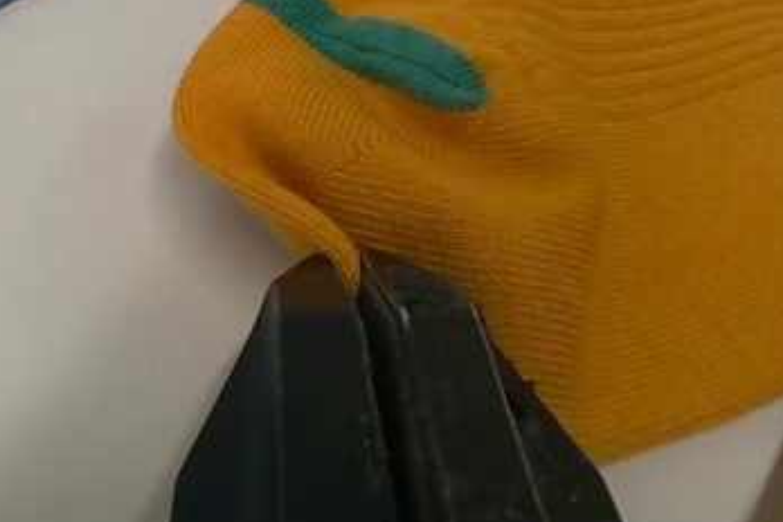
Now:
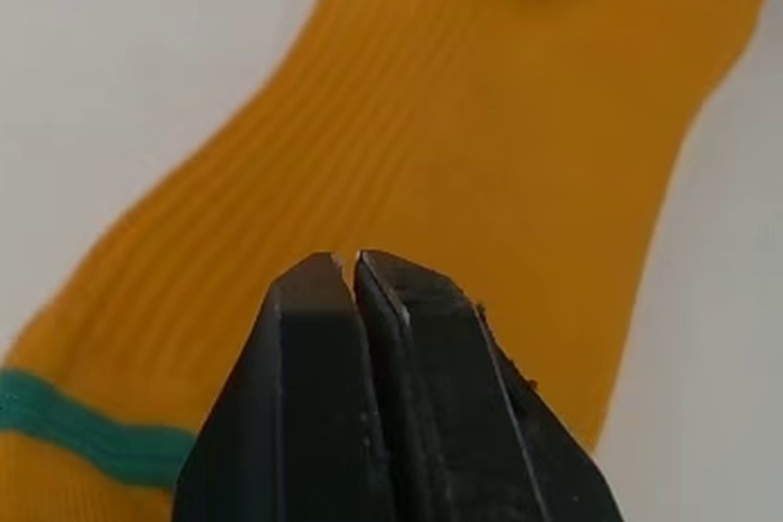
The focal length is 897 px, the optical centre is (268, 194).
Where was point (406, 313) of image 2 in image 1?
on the gripper
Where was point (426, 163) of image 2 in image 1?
out of view
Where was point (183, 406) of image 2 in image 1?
out of view
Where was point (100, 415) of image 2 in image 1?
out of view
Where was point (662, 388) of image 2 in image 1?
out of view
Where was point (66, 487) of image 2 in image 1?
out of view
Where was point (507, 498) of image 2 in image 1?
on the gripper
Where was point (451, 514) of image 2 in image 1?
on the gripper
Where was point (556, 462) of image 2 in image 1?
on the gripper
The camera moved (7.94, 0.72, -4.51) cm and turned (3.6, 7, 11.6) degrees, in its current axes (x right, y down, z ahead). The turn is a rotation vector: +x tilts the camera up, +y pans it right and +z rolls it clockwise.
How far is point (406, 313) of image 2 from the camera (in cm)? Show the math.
Match in image 1: it moves with the camera, so can't triangulate
Depth by eye ≈ 7.8 cm
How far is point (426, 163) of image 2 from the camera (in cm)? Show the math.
Match in image 1: out of view, so can't triangulate
Depth by eye ≈ 16.1 cm
